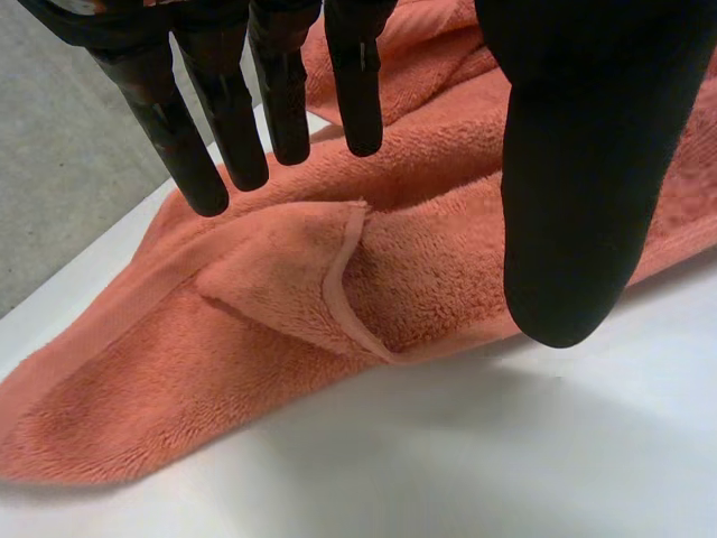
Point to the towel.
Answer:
[304, 281]

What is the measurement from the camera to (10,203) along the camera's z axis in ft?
1.58

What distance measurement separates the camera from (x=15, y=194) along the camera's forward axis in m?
0.48

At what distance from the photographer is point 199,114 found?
2.031ft

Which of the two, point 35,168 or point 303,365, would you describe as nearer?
point 303,365

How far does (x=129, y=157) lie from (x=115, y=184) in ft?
0.13

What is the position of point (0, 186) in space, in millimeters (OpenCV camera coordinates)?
(-391, -94, 475)

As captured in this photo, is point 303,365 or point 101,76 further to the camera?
point 101,76

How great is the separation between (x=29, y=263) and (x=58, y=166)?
0.12 meters

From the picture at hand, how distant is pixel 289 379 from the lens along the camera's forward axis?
0.22 m

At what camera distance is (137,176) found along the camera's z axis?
57.2 cm

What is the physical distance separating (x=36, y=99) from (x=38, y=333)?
10.87 inches

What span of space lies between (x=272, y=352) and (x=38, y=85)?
48.3 cm

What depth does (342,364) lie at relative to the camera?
0.22 metres

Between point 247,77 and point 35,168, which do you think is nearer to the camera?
point 35,168

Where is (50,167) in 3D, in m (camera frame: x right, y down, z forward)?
(-0.357, -0.122, 0.505)

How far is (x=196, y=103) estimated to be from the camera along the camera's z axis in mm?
613

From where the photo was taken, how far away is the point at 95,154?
1.756ft
